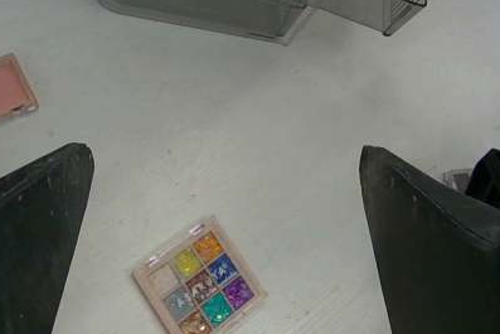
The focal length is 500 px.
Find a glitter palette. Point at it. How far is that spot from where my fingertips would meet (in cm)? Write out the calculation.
Where the fingertips would meet: at (223, 157), depth ≈ 14.9 cm
Glitter palette: at (195, 280), depth ≈ 34.9 cm
Ahead = object depth − fingertip depth = 34.9 − 14.9 = 20.0 cm
Right of the fingertips ≈ -2.7 cm
Down from the fingertips ≈ 11.0 cm
Total distance = √(ahead² + right² + down²) = √(20.0² + (-2.7)² + 11.0²) = 23.0 cm
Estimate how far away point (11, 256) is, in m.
0.10
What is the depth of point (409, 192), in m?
0.11
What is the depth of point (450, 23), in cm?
54.2
